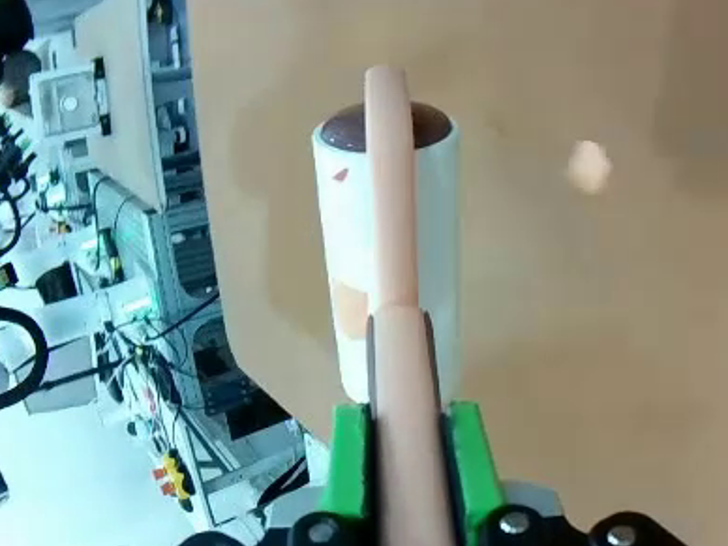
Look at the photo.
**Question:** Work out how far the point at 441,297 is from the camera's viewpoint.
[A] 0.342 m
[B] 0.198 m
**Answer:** [B]

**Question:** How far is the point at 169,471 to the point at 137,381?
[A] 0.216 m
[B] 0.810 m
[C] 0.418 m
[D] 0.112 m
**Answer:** [C]

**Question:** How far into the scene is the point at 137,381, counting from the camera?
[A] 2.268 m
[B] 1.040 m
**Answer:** [A]

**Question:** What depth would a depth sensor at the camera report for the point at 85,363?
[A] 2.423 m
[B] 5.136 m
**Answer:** [A]

